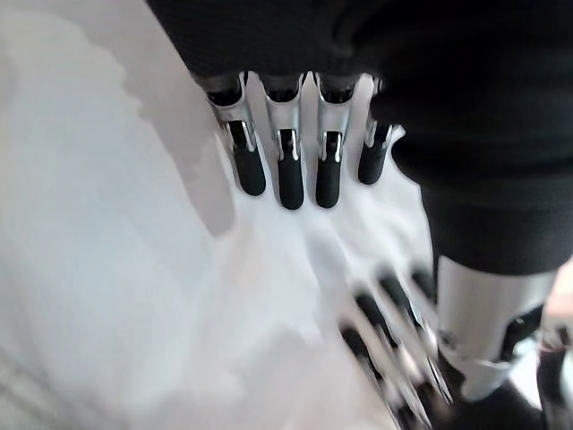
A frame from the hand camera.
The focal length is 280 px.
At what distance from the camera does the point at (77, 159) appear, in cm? 15.7 centimeters.
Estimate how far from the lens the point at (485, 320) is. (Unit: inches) It's roughly 3.2 inches from the lens.
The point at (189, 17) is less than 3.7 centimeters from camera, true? No.
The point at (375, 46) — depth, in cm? Its depth is about 5.4 centimeters.
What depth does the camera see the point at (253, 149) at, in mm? About 152 millimeters from the camera.
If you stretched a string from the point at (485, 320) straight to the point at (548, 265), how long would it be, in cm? They're about 2.4 centimeters apart.
